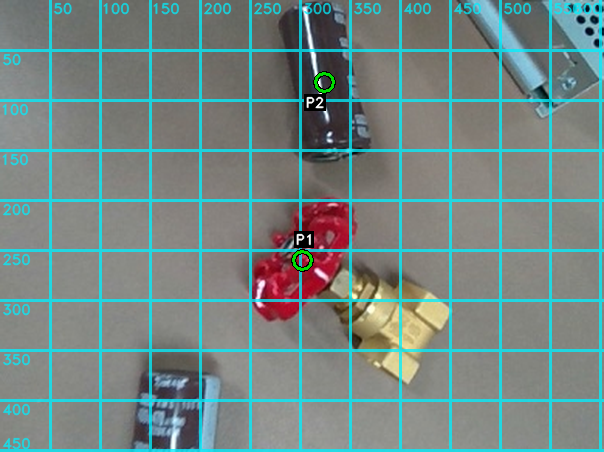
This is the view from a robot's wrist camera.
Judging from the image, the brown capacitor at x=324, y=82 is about seven centimetres long.
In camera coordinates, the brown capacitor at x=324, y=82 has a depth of twenty-four centimetres.
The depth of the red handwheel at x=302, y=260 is twenty-one centimetres.
